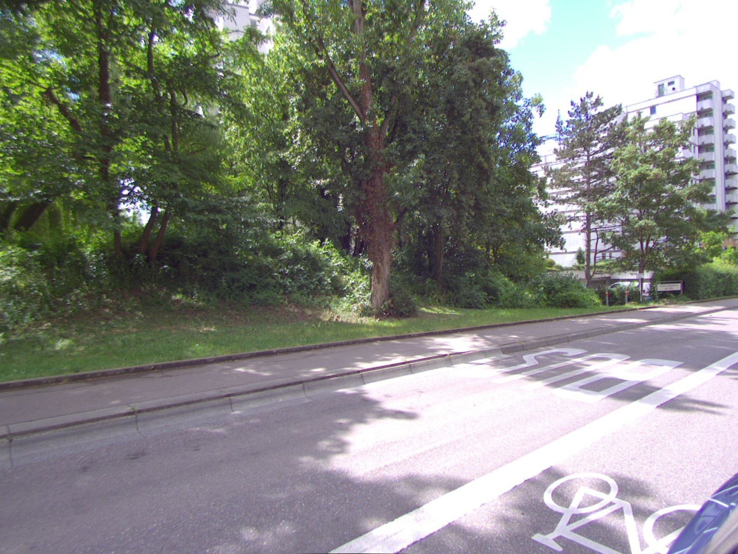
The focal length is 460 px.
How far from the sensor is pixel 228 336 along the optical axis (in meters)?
8.89

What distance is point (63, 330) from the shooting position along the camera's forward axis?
30.4 ft

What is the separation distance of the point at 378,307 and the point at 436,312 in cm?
254

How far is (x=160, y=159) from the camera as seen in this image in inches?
424

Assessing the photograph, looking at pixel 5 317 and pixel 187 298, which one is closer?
pixel 5 317

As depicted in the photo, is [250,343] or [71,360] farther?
[250,343]

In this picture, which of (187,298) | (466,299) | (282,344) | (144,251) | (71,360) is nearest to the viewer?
(71,360)

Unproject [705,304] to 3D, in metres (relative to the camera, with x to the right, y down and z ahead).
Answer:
(15.35, 1.18, 21.38)

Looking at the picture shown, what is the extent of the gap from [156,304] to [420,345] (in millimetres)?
6993

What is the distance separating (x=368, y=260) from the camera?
14.9 meters

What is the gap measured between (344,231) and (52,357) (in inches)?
794

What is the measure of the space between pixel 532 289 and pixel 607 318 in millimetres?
8371

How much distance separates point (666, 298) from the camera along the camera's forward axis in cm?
2407

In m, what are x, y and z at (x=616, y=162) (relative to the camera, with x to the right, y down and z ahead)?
(12.93, -5.78, 24.32)

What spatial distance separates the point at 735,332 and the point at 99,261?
16.9 metres

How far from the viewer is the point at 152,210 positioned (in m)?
13.3

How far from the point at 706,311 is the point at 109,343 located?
20.6m

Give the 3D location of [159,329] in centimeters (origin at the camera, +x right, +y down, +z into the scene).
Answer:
(-457, 110, 983)

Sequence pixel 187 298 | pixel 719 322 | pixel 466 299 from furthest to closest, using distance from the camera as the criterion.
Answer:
1. pixel 466 299
2. pixel 719 322
3. pixel 187 298

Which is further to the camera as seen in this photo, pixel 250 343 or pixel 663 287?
pixel 663 287

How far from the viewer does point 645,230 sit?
83.0ft

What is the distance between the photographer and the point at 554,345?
979 cm

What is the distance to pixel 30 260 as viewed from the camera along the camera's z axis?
1185 centimetres
